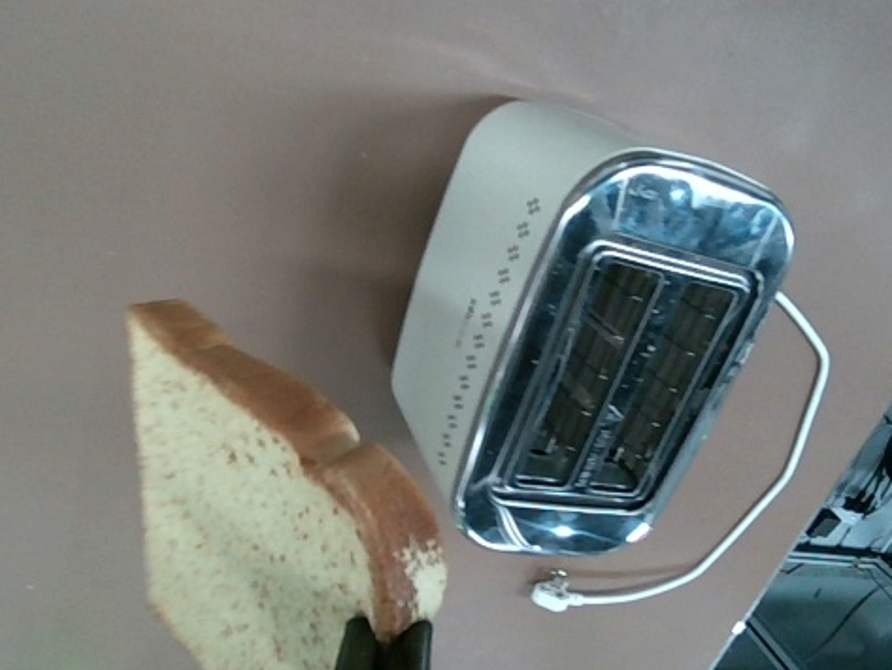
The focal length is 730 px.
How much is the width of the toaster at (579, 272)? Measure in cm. 21.2 centimeters.
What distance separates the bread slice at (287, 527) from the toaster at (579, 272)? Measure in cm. 24.8 centimeters.
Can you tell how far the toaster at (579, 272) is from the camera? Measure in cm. 36.8 centimeters.
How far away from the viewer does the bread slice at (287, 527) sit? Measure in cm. 16.3 centimeters.
